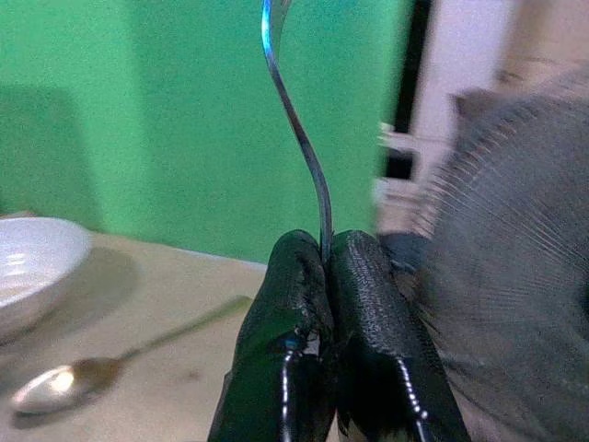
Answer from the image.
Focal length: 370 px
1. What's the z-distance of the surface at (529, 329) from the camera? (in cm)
42.5cm.
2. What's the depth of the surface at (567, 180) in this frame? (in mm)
389mm.
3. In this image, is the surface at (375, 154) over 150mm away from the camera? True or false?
True.
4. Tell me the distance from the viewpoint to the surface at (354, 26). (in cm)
29.4cm.
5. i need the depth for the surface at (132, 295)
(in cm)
36.7cm.
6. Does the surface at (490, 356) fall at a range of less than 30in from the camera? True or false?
True.
